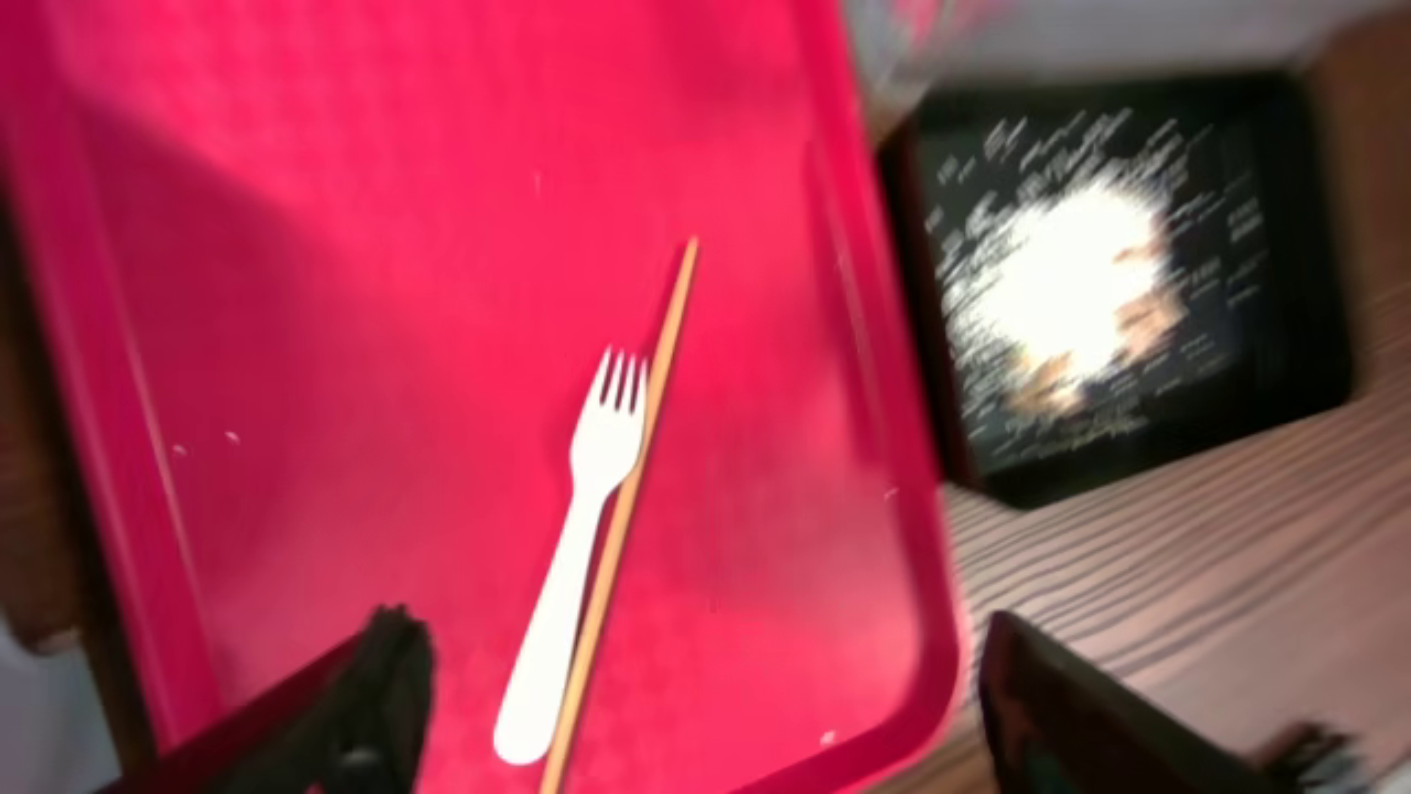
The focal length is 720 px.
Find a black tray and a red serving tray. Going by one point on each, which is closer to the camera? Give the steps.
Black tray: pixel (1251, 367), depth ≈ 40.5 cm
Red serving tray: pixel (364, 199), depth ≈ 25.5 cm
Compare the depths: 25.5 < 40.5
Answer: red serving tray
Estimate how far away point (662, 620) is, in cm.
28.6
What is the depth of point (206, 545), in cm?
23.6
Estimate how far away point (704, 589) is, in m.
0.29
